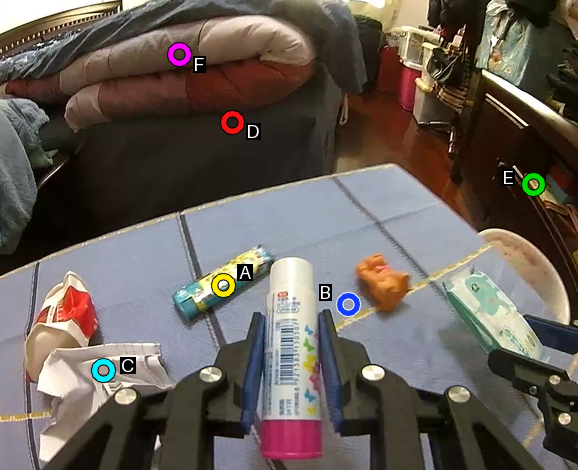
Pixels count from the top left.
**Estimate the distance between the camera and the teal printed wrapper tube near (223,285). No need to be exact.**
approximately 19 centimeters

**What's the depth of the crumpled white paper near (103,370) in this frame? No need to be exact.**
approximately 11 centimeters

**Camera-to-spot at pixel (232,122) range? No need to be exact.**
approximately 46 centimeters

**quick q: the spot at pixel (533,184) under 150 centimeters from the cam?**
yes

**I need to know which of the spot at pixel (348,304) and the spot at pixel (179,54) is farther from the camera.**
the spot at pixel (179,54)

